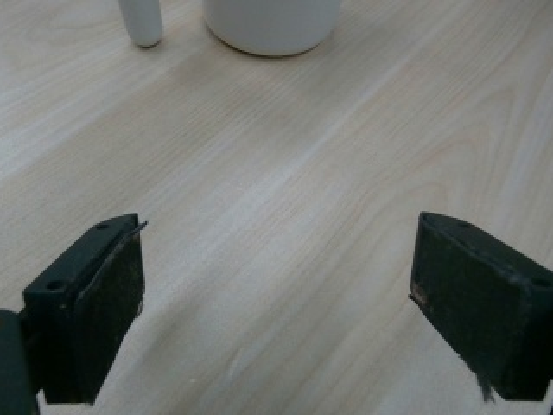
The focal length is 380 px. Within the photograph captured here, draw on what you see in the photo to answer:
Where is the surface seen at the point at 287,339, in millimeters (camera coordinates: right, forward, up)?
(3, 121, -43)

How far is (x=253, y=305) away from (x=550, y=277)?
82 millimetres

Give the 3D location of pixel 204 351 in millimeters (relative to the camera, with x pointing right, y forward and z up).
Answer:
(-23, 116, -45)

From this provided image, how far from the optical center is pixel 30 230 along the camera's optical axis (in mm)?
129

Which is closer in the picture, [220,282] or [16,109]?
[220,282]

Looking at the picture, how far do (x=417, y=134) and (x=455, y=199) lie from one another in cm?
3.5

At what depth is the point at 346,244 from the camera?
141 mm

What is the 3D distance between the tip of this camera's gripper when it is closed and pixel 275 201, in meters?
0.035

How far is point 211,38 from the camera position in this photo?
19.3 cm

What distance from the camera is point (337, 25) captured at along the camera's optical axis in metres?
0.210

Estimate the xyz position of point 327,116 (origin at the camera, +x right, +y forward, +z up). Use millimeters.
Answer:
(23, 173, 41)

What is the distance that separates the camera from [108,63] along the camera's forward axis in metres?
0.176

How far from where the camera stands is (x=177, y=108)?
0.545 ft

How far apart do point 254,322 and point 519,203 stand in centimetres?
11.9

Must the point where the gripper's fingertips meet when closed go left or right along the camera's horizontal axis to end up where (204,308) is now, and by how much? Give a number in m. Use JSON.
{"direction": "left", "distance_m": 0.025}

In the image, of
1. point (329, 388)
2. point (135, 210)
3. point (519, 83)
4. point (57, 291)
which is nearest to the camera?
point (57, 291)

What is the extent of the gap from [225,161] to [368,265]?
0.227 ft

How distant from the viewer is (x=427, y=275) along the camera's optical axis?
0.093 meters

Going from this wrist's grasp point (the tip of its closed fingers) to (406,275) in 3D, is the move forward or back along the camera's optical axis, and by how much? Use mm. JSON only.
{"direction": "forward", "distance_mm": 24}

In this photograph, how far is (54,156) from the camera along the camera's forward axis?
0.146 m

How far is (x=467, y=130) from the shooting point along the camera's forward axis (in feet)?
0.585

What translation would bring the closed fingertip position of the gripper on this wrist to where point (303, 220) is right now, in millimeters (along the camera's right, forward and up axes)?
(9, 30, 3)

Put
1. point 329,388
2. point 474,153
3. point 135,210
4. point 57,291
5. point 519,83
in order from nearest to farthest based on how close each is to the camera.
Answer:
point 57,291
point 329,388
point 135,210
point 474,153
point 519,83

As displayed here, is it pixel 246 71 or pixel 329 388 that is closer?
pixel 329 388

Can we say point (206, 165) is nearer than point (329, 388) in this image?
No

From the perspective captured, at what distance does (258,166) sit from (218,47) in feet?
0.254

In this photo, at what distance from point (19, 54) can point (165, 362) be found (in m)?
0.164
